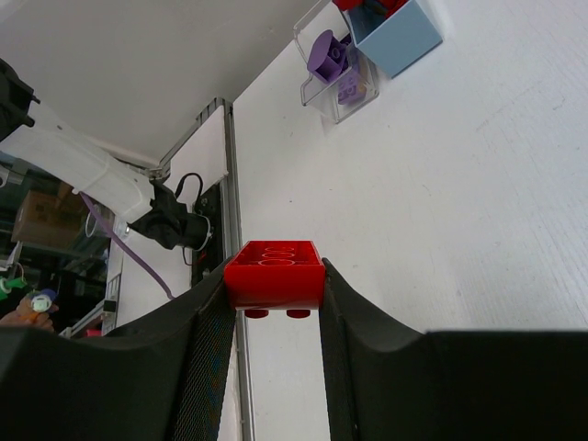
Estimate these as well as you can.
If you kept only the pixel columns with index below width / 2, would the part of the blue box seen at (395, 41) still be visible? Return JSON. Answer: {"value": "no"}
Would pulling the blue box seen at (395, 41) to the left bring it closer to the centre of the photo? Return JSON. Answer: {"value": "yes"}
